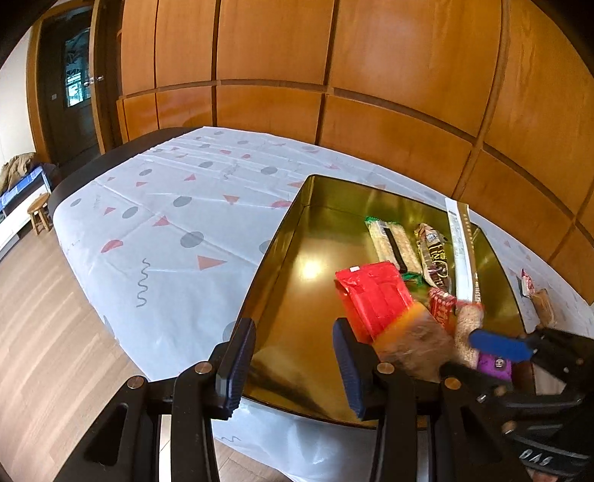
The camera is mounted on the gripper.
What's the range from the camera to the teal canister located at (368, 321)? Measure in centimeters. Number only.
not in view
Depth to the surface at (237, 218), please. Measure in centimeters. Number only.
30.9
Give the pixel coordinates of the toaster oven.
toaster oven not found
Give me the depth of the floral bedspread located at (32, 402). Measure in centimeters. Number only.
not in this picture
